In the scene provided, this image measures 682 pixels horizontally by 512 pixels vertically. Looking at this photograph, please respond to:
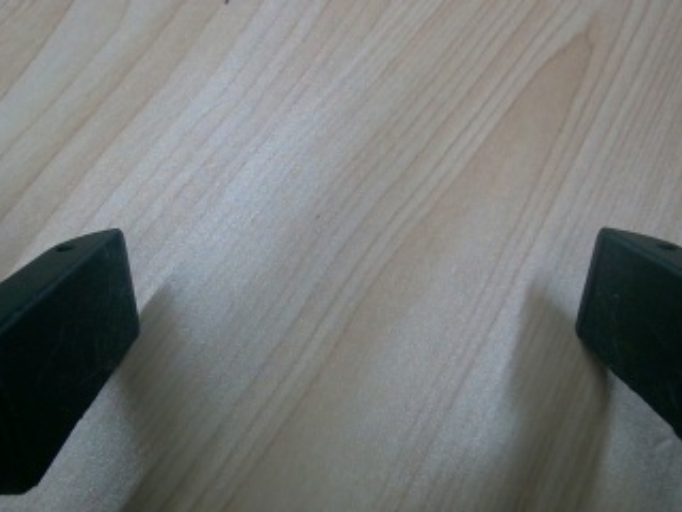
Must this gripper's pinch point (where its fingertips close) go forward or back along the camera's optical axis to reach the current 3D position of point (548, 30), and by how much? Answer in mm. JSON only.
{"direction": "forward", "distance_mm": 20}

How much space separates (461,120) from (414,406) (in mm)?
71

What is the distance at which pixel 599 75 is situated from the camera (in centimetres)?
12.6

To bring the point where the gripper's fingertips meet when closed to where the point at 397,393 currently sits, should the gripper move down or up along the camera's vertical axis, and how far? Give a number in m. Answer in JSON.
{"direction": "down", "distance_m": 0.025}

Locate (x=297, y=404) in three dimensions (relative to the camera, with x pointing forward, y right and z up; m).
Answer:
(0.091, -0.009, -0.029)

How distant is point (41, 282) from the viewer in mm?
62

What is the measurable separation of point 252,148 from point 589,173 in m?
0.08

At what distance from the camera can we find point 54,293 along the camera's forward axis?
0.202ft

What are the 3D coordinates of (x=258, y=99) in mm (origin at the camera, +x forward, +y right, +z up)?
(119, -21, 40)

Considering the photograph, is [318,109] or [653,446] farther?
[318,109]

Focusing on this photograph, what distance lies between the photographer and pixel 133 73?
0.395ft

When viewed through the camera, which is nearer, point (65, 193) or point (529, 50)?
point (65, 193)

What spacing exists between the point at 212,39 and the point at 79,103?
39 mm

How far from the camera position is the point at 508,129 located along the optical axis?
118 millimetres

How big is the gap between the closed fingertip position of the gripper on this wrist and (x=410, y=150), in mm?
30

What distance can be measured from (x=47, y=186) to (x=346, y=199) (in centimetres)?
7.1

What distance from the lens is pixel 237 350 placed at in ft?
0.31

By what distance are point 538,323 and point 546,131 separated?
50 millimetres

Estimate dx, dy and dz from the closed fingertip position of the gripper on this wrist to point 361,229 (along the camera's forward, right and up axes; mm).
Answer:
(-6, -2, 8)

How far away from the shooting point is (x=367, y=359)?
0.10 m

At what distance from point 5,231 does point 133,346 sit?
1.66 inches

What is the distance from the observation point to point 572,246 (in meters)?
0.11

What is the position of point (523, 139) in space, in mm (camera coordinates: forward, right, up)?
(117, 45, 29)

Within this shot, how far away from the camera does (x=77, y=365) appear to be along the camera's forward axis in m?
0.07
